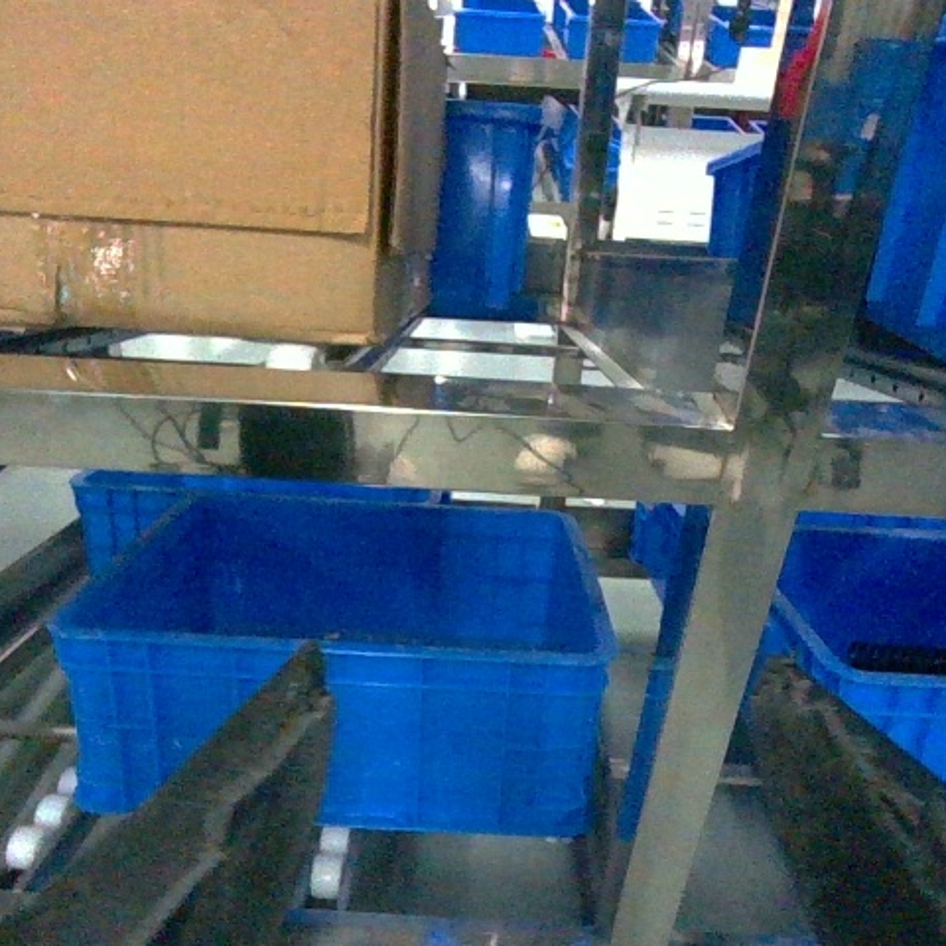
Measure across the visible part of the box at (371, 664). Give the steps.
Actual size ≈ 39.6 cm
Edge pixels: (56, 646), (605, 678)
Size in pixels = √((605 − 56)² + (678 − 646)²) = 550 px
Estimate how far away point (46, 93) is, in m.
0.345
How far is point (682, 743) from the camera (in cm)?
38.8
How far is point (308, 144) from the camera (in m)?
0.348
